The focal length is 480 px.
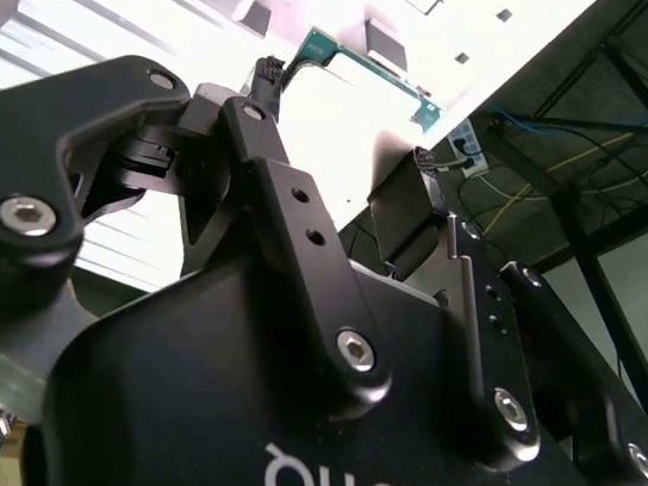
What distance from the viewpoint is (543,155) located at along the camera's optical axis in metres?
1.477

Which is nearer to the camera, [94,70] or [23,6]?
[94,70]

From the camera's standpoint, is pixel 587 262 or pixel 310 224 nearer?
pixel 310 224

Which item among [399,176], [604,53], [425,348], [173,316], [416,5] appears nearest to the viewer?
[173,316]

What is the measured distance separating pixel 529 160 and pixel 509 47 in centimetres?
123.8

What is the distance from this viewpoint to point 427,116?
0.523ft

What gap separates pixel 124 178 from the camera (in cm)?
11.2

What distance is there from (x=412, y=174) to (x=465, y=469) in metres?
0.094

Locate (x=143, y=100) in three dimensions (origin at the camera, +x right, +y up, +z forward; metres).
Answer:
(-0.037, 0.029, 0.094)

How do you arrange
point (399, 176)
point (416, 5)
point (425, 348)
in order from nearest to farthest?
point (425, 348) < point (399, 176) < point (416, 5)

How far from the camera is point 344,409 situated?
67mm

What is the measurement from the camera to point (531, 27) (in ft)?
1.128

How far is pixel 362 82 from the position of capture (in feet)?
0.481

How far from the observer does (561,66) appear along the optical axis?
1.237 metres

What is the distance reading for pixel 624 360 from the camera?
46.72 inches

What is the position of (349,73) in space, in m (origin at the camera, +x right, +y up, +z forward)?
(0.008, 0.052, 0.145)

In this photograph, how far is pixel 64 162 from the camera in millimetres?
73

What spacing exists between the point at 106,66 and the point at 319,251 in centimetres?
6.0

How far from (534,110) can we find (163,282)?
1.170m

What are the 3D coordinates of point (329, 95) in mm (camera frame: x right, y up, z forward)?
(2, 45, 145)

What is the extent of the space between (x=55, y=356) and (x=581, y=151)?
1.656 metres

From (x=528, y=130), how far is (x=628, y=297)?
53.7cm
